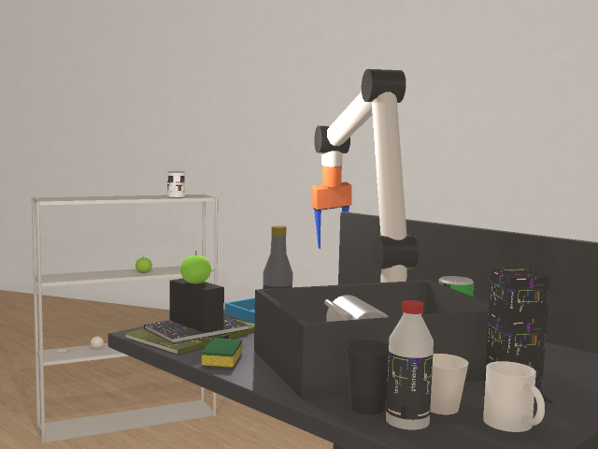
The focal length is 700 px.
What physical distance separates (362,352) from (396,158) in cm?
62.2

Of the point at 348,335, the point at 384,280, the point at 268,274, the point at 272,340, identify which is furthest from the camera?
the point at 384,280

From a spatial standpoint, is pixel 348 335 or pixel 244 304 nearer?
pixel 348 335

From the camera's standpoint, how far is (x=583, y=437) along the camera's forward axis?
1.051 m

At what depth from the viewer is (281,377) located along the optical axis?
1195 mm

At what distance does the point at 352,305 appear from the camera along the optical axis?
3.939 feet

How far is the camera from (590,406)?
1.116 meters

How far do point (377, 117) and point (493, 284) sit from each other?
1.956ft

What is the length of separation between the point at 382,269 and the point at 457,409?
1.794ft

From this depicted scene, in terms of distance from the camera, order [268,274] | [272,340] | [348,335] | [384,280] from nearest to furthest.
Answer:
[348,335] → [272,340] → [268,274] → [384,280]

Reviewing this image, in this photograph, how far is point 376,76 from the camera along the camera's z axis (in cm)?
161.1

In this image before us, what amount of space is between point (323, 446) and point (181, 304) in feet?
5.298

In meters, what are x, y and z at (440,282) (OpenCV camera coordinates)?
(0.305, 0.124, 1.522)

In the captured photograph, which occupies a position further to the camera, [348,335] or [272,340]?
[272,340]

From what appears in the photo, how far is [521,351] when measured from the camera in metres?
1.119

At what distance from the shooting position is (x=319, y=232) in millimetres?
2027

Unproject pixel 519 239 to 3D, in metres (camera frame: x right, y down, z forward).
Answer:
(0.498, 0.035, 1.594)

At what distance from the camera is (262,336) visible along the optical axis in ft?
4.252

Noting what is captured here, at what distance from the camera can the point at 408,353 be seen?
992 mm

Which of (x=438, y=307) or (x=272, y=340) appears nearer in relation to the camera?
(x=272, y=340)

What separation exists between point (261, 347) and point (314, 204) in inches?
29.97

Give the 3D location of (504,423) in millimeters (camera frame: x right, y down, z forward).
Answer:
(293, 284, 1011)

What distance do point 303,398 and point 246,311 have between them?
467 millimetres
